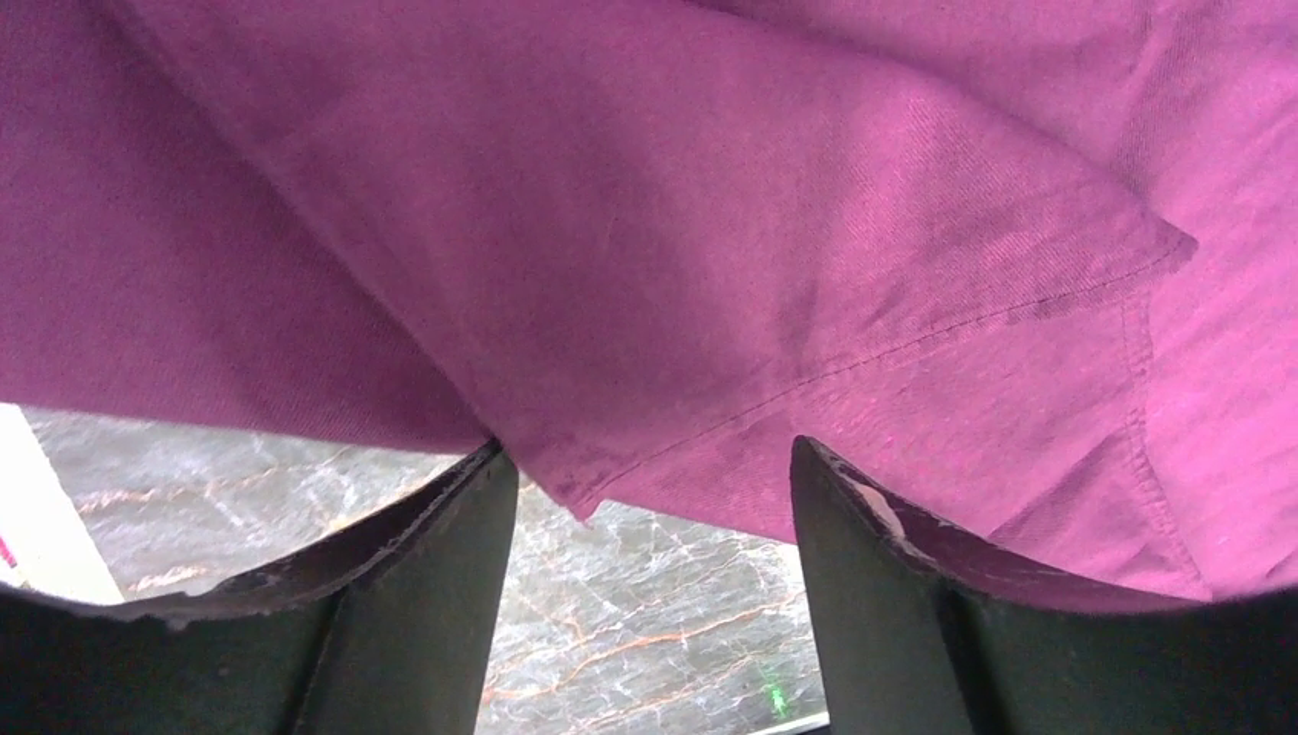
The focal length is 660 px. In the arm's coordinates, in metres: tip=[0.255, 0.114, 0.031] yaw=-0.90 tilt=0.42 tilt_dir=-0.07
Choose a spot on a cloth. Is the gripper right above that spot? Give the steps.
Cloth: at (646, 236)
Going straight down, the gripper lands at: (647, 444)
Offset right in the picture ≈ 0.002 m
Offset up in the picture ≈ 0.049 m
Picture right, in the arm's axes = (cos(yaw), sin(yaw)) = (cos(-0.90), sin(-0.90)) = (0.622, -0.783)
Picture up, in the arm's axes = (-sin(yaw), cos(yaw)) = (0.783, 0.622)
Move = offset right × picture right + offset up × picture up = 0.002 × (0.622, -0.783) + 0.049 × (0.783, 0.622) = (0.040, 0.029) m
Goal = tip + move = (0.255, 0.114) + (0.040, 0.029) = (0.295, 0.143) m
Length of the move = √(0.040² + 0.029²) = 0.049 m
Lined up (within 0.02 m)? 0.049 ≥ 0.02, so no
